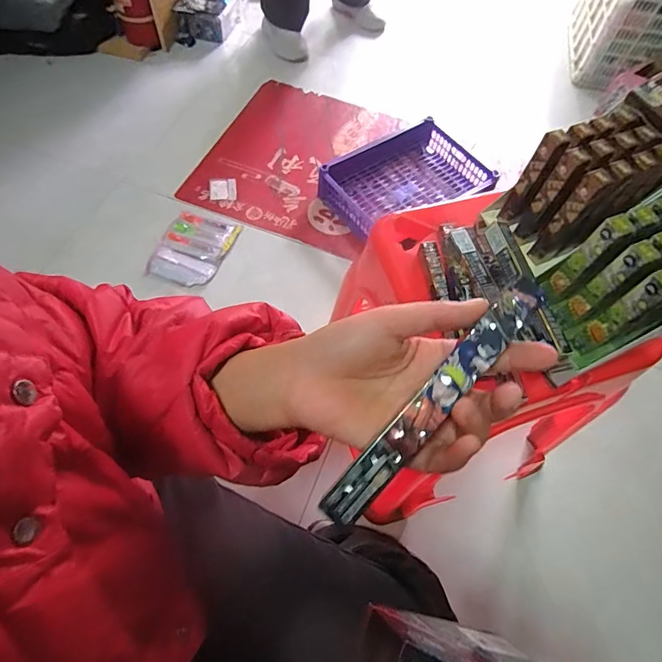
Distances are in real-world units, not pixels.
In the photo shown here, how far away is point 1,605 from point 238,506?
0.997ft

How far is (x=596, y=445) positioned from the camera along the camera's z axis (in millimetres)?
875

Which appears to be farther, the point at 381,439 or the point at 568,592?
the point at 568,592

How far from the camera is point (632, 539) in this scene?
2.651ft

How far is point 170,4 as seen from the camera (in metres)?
1.51

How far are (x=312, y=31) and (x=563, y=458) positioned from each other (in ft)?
5.42

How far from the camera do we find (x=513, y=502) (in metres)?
0.86

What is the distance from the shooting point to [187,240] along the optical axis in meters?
1.13

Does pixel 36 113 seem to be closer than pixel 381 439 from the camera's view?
No

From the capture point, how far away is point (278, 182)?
4.132 feet

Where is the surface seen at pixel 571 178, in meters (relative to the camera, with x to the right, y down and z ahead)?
(0.224, -0.141, 0.404)

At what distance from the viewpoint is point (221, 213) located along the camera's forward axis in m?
1.21

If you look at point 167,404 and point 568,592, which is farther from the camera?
point 568,592

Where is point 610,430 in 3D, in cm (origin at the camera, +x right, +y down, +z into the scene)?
(56.7, 20.2, 88.1)

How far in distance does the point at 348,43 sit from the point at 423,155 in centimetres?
68.5

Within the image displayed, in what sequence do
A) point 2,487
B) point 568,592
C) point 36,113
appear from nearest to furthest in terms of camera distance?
point 2,487
point 568,592
point 36,113

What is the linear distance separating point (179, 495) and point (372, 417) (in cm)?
30.9

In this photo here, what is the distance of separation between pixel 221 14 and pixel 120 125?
22.74 inches

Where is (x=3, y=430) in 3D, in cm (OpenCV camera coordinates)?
(-12.8, 3.9, 17.0)

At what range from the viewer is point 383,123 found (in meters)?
1.41

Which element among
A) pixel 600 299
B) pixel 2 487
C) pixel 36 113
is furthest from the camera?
pixel 36 113

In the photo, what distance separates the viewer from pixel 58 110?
4.774 ft

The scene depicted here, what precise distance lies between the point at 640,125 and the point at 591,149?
66mm
